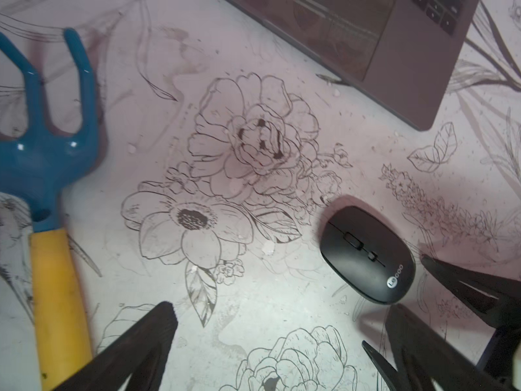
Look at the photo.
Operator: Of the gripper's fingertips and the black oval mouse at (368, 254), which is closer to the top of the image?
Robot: The black oval mouse at (368, 254).
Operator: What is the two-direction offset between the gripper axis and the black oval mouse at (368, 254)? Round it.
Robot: Right: 7 cm; down: 4 cm.
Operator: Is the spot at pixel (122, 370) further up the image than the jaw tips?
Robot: No.
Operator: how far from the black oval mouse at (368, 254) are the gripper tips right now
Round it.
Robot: 11 cm.
